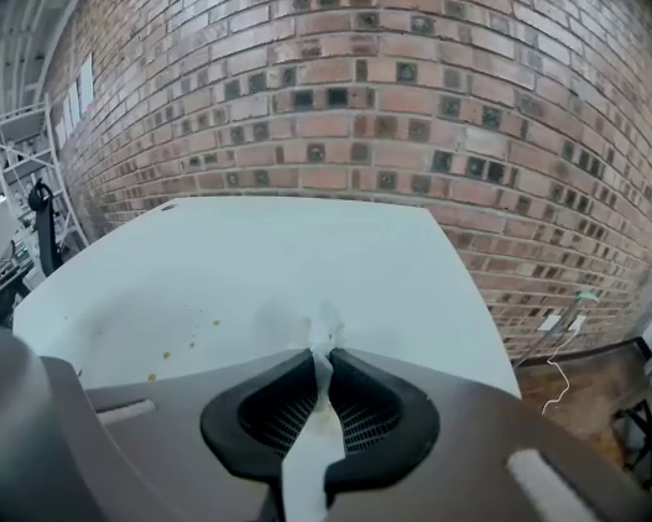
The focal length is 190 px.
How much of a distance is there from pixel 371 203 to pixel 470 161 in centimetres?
25.0

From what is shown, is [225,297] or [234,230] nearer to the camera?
[225,297]

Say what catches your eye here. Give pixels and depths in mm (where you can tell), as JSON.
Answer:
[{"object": "brick wall", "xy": [396, 81]}, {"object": "white tissue", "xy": [323, 324], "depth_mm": 124}]

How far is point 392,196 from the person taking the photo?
1.360 ft

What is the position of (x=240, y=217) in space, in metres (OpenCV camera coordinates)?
(-0.174, -0.089, 0.354)

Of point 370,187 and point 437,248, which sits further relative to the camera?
point 370,187

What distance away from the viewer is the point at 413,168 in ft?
1.207

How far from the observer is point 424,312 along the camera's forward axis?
16.0 centimetres

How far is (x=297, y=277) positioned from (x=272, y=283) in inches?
1.09

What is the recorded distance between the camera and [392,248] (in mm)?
252

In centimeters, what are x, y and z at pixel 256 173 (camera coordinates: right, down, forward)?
(-18.6, -23.5, 45.5)

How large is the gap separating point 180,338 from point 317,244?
196mm

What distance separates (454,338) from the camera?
134mm

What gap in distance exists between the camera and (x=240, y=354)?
0.127 metres

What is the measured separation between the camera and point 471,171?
333mm

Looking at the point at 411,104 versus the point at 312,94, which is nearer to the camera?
the point at 411,104

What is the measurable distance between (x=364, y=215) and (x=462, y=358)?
0.927ft

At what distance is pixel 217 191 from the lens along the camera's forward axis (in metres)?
0.509
